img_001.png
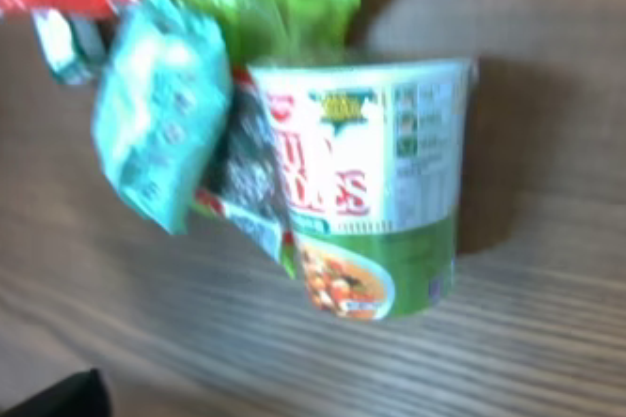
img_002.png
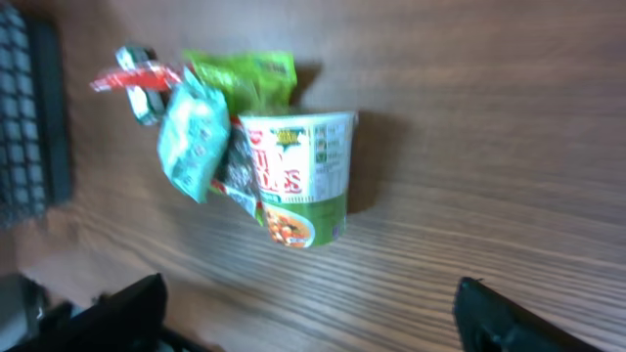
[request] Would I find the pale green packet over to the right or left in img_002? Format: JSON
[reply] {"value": "left"}
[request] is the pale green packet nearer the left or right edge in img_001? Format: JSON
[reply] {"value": "left"}
